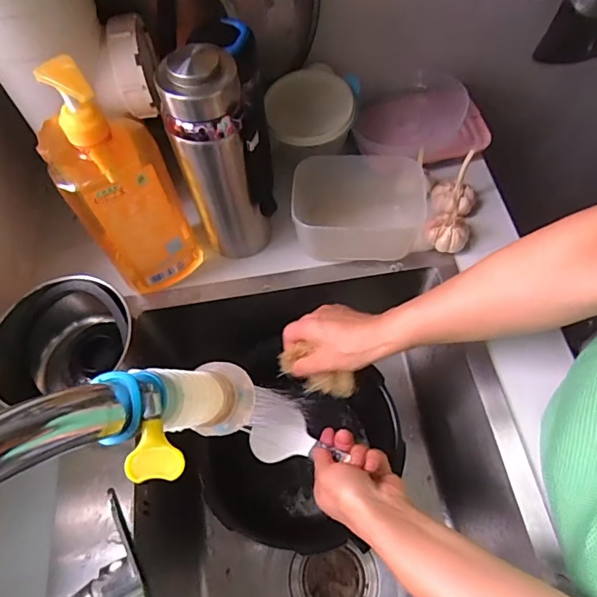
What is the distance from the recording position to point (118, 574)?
1.186 ft

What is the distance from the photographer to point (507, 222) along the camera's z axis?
1.938ft

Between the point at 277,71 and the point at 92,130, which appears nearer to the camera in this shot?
the point at 92,130

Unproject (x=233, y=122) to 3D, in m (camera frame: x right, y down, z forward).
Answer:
(-0.056, -0.152, 0.412)

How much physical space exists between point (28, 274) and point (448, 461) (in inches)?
23.32

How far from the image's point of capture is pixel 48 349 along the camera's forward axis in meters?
0.490

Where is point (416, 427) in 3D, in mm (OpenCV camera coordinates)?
(168, 184, 684)

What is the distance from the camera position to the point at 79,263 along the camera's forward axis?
62.8 centimetres

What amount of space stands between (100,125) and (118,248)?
0.131m

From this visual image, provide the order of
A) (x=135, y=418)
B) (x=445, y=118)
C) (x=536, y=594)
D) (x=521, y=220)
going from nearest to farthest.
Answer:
(x=135, y=418)
(x=536, y=594)
(x=445, y=118)
(x=521, y=220)

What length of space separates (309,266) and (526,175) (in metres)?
0.636

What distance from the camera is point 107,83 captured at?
0.453 m

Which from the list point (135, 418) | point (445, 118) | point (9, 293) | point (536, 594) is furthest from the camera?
point (445, 118)

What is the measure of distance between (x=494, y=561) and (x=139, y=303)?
1.421 feet

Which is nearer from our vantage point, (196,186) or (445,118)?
(196,186)

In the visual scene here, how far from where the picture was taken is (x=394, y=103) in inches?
25.82

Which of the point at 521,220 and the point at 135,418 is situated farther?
the point at 521,220

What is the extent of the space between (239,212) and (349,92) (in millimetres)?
207

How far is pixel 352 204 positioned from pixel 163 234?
240mm

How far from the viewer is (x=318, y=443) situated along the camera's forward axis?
1.624ft

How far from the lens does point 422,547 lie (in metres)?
0.344

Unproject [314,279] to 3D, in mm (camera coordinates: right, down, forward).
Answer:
(18, -22, 560)

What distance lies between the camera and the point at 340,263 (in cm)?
56.7
